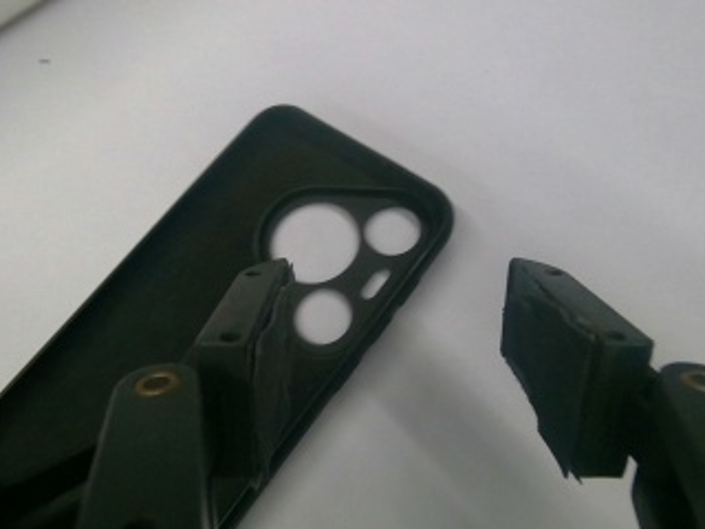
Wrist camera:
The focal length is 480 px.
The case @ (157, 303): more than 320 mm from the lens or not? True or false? False
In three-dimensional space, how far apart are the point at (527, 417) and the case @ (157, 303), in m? 0.118 m
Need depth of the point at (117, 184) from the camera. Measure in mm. 175 mm
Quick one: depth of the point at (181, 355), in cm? 14.6 cm
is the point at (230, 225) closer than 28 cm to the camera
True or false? True
